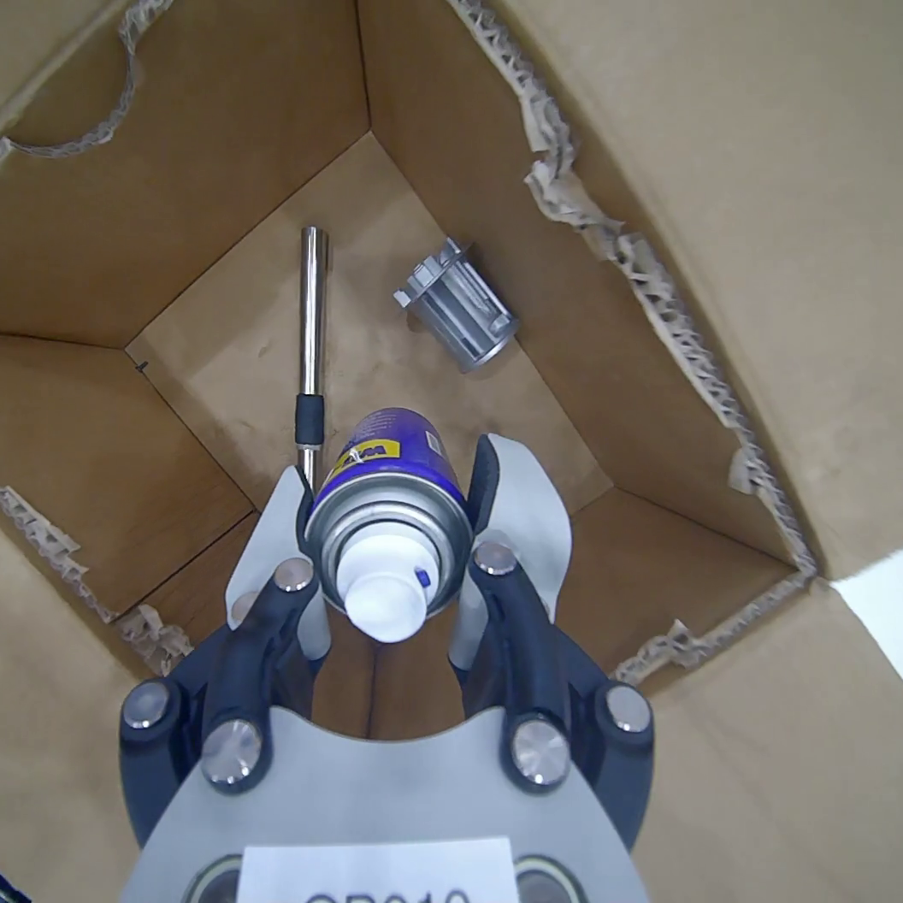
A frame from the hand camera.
Find the distance between the black grip @ (309, 420) and the grey ribbed cylinder @ (459, 315).
a: 7.8 inches
b: 4.5 inches
Answer:
b
Could you tell me the width of the grey ribbed cylinder?
a: 1.2 inches
b: 1.7 inches
Answer:
b
Determine the length of the grey ribbed cylinder.
a: 1.6 inches
b: 2.7 inches
c: 0.9 inches
Answer:
b
